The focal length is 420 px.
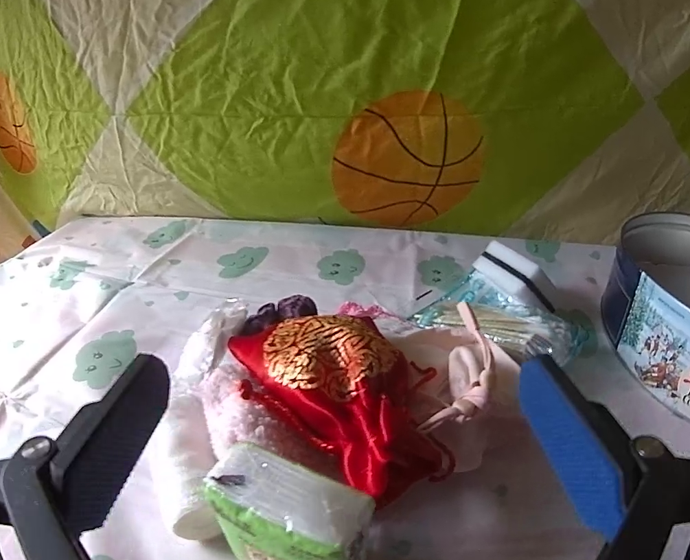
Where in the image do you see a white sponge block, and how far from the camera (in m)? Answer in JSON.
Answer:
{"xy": [518, 273], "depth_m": 0.279}

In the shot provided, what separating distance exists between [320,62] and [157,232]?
27.2 centimetres

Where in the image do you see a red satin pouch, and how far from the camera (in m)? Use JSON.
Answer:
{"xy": [349, 400], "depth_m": 0.170}

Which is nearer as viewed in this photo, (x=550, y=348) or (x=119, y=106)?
(x=550, y=348)

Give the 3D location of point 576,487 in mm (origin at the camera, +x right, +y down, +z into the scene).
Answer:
(50, 47, 74)

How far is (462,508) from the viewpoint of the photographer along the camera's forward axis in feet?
0.571

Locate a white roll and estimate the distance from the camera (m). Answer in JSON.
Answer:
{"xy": [179, 482], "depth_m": 0.154}

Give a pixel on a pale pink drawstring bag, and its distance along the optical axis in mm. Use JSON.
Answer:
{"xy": [476, 387], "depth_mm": 175}

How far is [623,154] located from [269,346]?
1.315 ft

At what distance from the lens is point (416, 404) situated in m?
0.184

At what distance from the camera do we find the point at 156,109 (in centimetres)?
38.3

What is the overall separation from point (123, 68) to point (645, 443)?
19.43 inches

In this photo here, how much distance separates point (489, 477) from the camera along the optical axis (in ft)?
0.620

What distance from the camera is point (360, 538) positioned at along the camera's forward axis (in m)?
0.109

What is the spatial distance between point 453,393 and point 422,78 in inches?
10.70

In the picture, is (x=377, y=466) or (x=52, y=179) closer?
(x=377, y=466)

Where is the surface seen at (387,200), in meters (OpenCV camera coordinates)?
(0.043, -0.080, 0.420)

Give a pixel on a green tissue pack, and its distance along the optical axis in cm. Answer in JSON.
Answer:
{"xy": [299, 525], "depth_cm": 10.4}

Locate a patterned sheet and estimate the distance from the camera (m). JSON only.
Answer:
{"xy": [354, 8], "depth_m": 0.307}

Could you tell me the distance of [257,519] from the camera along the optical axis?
0.108m

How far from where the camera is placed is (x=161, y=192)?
454 mm

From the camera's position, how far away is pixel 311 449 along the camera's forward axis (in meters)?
0.161

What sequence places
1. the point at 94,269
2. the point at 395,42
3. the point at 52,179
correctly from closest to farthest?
the point at 395,42, the point at 94,269, the point at 52,179
